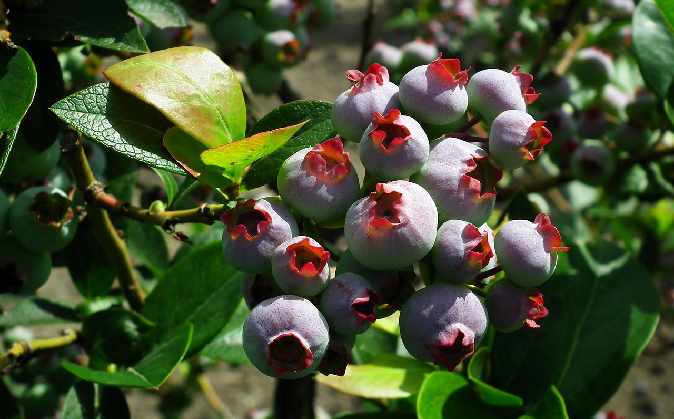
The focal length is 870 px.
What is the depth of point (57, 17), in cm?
15.7
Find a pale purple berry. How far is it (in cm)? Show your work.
Location: (392, 226)
Edge pixels: (353, 252), (432, 199)
Size in pixels = √((432 − 353)² + (252 − 199)²) = 95 px
Actual size ≈ 1.4 cm
Depth = focal length × actual size ÷ size in pixels = 870 × 1.4 ÷ 95 = 12.8 cm
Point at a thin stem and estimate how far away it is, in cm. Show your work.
Location: (101, 221)
Edge pixels: (66, 130), (139, 310)
Size in pixels = √((139 − 66)² + (310 − 130)²) = 194 px
Actual size ≈ 3.8 cm
Depth = focal length × actual size ÷ size in pixels = 870 × 3.8 ÷ 194 = 17.0 cm
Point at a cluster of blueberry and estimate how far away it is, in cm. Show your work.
Location: (396, 225)
Edge pixels: (248, 355), (536, 96)
Size in pixels = √((536 − 248)² + (355 − 96)²) = 387 px
Actual size ≈ 5.8 cm
Depth = focal length × actual size ÷ size in pixels = 870 × 5.8 ÷ 387 = 13.0 cm
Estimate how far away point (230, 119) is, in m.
0.141
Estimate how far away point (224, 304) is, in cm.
17.7
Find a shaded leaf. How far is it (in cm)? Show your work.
Location: (187, 91)
Edge pixels: (125, 60), (245, 120)
Size in pixels = √((245 − 125)² + (120 − 60)²) = 134 px
Actual size ≈ 2.1 cm
Depth = focal length × actual size ÷ size in pixels = 870 × 2.1 ÷ 134 = 13.6 cm
